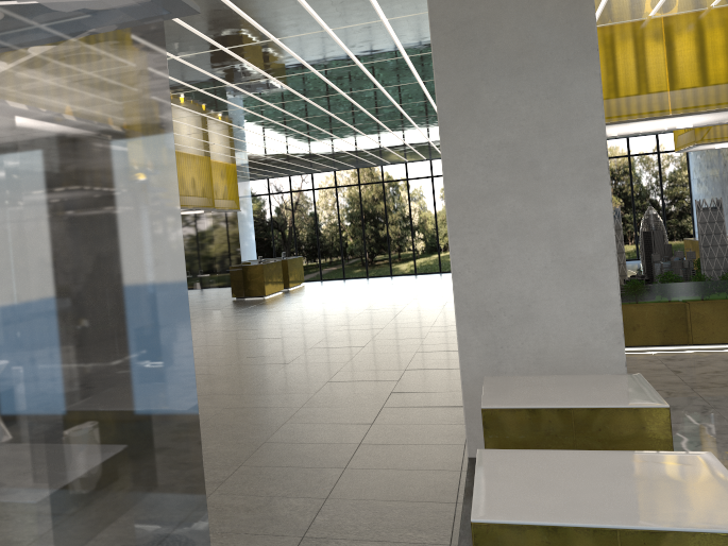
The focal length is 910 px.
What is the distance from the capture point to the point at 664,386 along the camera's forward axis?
15.1m

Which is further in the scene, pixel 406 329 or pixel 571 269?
pixel 406 329

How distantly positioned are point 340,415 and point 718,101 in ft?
30.0

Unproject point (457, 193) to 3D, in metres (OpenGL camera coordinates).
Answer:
(0.97, 0.89, -10.90)

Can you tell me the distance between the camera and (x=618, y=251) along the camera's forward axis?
20992 millimetres

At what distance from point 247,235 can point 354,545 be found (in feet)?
139

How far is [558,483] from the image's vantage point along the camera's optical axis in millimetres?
5609

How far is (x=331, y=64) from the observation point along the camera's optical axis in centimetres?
1825

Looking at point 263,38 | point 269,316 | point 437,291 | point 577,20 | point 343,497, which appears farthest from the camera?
point 437,291

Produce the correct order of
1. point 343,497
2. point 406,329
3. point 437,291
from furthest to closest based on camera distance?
1. point 437,291
2. point 406,329
3. point 343,497

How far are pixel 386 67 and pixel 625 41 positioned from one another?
4194 mm

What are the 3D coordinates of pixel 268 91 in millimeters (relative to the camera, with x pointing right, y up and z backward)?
(-2069, 4063, -20627)

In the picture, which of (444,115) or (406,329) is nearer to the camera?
(444,115)

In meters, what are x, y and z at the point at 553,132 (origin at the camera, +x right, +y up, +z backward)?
(1.91, 1.51, -10.74)

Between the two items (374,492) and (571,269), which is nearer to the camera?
(374,492)

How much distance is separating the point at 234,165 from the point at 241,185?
398 inches

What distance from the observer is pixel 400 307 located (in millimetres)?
31229

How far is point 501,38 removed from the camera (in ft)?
35.3

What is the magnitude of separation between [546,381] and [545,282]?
2079 millimetres

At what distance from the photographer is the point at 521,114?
1077 cm

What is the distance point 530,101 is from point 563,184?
0.95 metres

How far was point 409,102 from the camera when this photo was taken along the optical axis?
25637 millimetres

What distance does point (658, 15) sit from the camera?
18.0m
